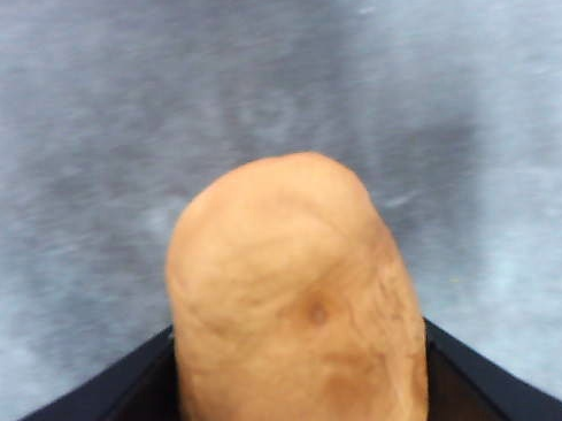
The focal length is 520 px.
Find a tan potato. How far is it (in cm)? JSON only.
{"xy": [301, 339], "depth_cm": 9.5}
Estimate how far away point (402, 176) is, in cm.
16.3
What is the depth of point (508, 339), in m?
0.17
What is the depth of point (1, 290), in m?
0.15
